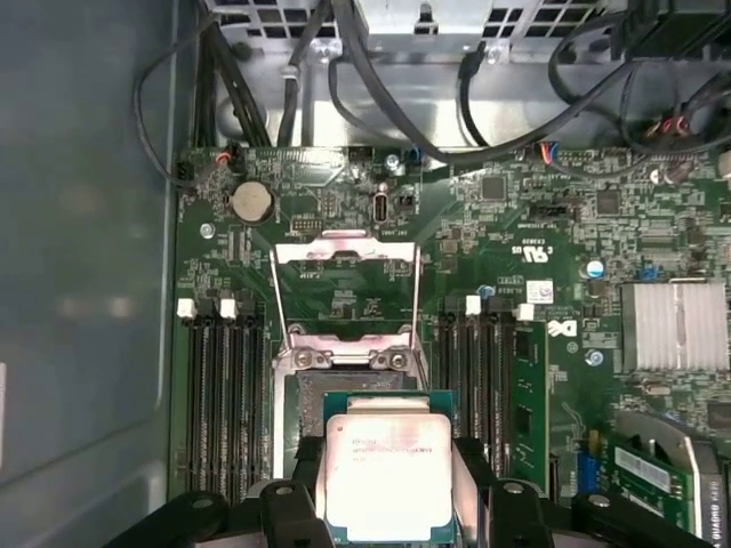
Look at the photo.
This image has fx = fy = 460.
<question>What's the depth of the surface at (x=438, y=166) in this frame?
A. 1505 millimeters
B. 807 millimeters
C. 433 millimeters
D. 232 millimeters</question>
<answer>D.</answer>
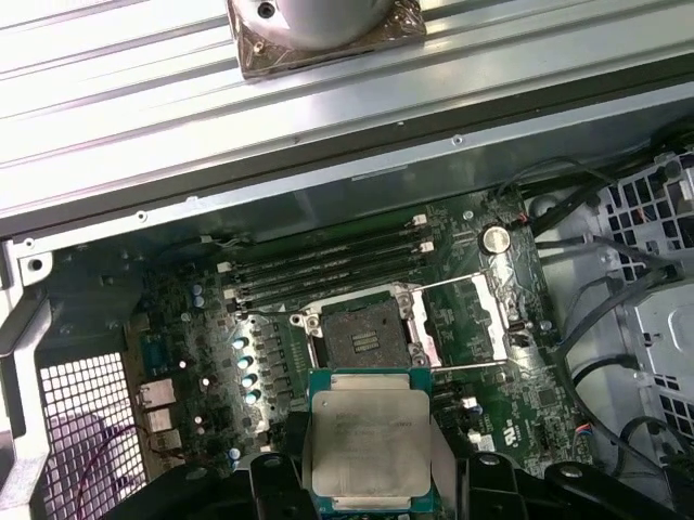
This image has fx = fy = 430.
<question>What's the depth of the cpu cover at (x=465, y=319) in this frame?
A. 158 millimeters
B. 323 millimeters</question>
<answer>B.</answer>
